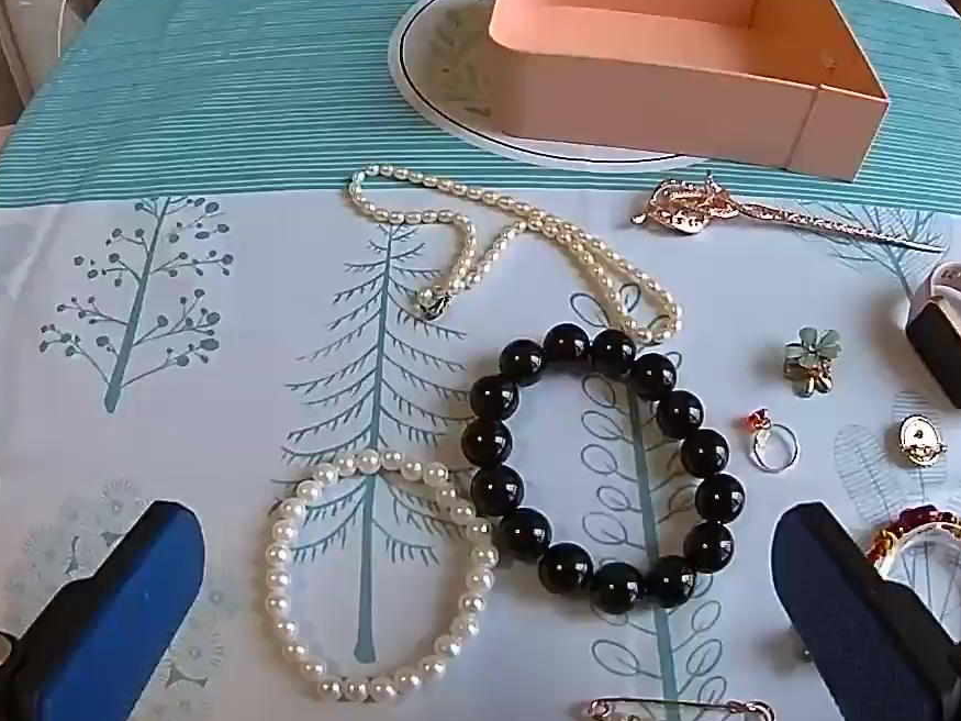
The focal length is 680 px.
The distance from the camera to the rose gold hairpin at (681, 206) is 26 cm.
